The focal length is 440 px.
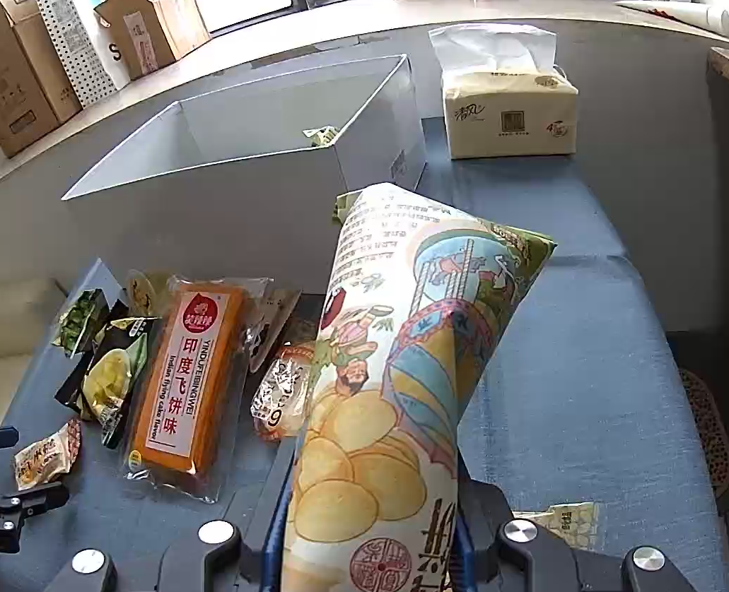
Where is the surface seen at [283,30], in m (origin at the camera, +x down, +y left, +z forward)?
(-0.477, 0.140, 0.661)

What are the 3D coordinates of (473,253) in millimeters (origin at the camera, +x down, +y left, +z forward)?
(-10, -25, 100)

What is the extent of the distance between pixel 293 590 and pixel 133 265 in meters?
0.379

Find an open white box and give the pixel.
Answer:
(259, 147)

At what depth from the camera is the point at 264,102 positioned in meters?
0.437

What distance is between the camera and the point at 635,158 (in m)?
0.513

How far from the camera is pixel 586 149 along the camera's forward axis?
0.520 m

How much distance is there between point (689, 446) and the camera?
18.2 centimetres

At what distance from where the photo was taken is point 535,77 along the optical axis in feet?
1.229

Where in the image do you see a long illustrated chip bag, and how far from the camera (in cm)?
(400, 415), 7.9 cm

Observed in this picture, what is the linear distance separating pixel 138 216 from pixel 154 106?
324mm

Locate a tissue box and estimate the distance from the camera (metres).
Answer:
[505,104], 0.378 metres

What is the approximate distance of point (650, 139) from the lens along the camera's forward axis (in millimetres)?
487

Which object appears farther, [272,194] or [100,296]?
[100,296]

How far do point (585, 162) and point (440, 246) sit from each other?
550mm

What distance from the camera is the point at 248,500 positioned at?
0.081m

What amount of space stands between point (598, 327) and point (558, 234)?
0.323ft

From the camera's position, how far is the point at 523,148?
0.408 metres

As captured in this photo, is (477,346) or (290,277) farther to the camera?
(290,277)

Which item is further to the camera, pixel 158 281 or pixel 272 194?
pixel 158 281
